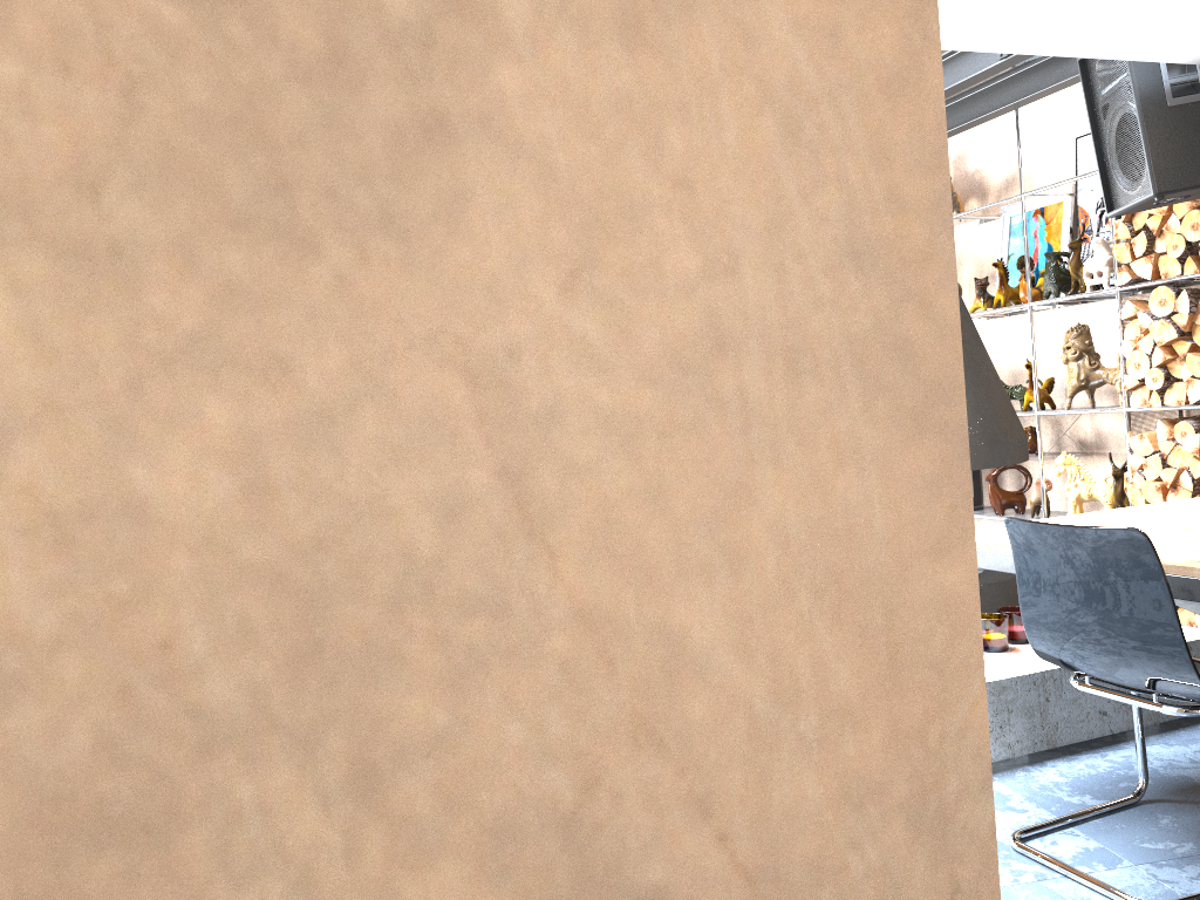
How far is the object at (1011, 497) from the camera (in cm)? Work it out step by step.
Edges: (1004, 465), (1004, 515)
Actual size ≈ 27.8 cm
Size in the image = 515 - 465 = 50 px
Focal length ≈ 1040 px
Depth = focal length · actual size / size in the image = 1040 · 27.8 / 50 = 578.2 cm
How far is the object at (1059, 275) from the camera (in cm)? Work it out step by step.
Edges: (1057, 251), (1057, 298)
Actual size ≈ 24.1 cm
Size in the image = 298 - 251 = 47 px
Depth = focal length · actual size / size in the image = 1040 · 24.1 / 47 = 533.3 cm
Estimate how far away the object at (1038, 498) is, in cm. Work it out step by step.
Edges: (1045, 479), (1039, 517)
Actual size ≈ 20.8 cm
Size in the image = √((1045 - 1039)² + (517 - 479)²) = 38 px
Depth = focal length · actual size / size in the image = 1040 · 20.8 / 38 = 569.3 cm
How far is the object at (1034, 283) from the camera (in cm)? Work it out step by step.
Edges: (1024, 254), (1027, 302)
Actual size ≈ 25.8 cm
Size in the image = √((1027 - 1024)² + (302 - 254)²) = 48 px
Depth = focal length · actual size / size in the image = 1040 · 25.8 / 48 = 559.0 cm
